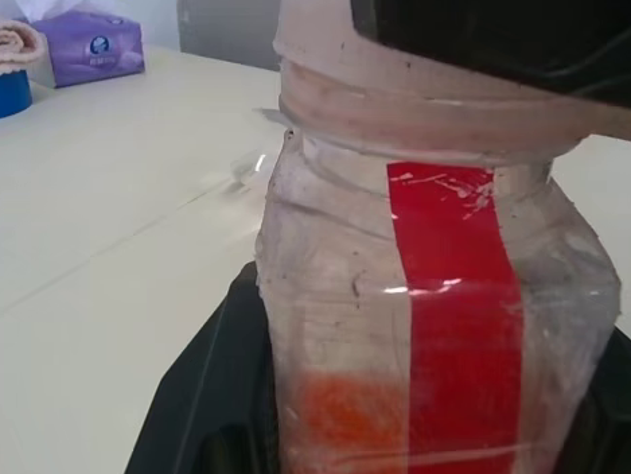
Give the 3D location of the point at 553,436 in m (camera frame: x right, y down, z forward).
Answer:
(0.028, 0.023, 0.061)

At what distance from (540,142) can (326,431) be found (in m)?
0.041

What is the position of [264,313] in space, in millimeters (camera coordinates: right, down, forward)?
(-7, 10, 71)

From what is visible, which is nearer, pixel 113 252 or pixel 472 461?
pixel 472 461

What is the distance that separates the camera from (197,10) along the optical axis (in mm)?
864

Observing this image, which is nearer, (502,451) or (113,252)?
(502,451)

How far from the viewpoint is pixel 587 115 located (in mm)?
58

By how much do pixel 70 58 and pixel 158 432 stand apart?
26.20 inches

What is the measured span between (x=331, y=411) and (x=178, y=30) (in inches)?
36.92

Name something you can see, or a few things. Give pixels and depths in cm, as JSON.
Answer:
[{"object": "orange-red drink", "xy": [351, 434], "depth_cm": 6.2}]

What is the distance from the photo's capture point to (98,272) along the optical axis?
1.063ft

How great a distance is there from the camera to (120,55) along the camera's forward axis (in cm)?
66.8

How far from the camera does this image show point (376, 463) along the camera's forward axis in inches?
2.46

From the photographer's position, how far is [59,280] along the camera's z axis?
31.5 cm

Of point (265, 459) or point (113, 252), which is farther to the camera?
point (113, 252)

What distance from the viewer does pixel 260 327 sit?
0.070 m

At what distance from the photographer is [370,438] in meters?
0.062
